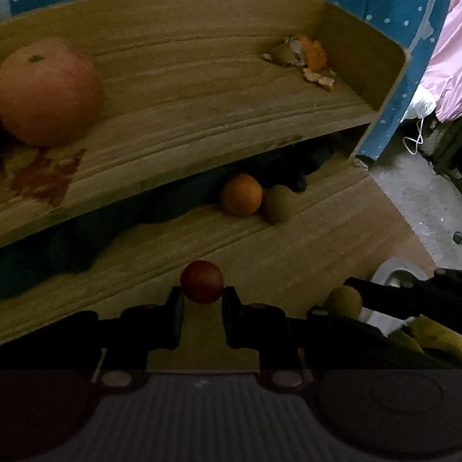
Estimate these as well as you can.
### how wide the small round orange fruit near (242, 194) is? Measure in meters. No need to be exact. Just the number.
0.03

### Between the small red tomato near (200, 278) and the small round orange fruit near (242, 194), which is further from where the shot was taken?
small round orange fruit

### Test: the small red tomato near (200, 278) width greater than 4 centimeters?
no

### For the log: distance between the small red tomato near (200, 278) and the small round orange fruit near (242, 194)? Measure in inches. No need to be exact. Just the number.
3

